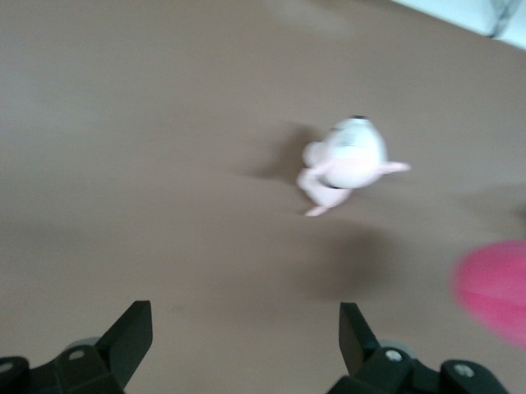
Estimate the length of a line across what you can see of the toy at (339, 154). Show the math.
Actual size ≈ 9.8 cm
Endpoints: (328, 133), (356, 187)
Apparent size = √((356 − 328)² + (187 − 133)²) = 61 px
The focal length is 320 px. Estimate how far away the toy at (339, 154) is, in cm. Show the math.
Depth = focal length × actual size / apparent size = 320 × 9.8 / 61 = 51.4 cm
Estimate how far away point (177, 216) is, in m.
0.585
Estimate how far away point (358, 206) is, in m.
0.657
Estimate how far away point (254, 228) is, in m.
0.617
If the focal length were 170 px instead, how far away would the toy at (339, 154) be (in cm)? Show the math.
Depth = focal length × actual size / apparent size = 170 × 9.8 / 61 = 27.3 cm
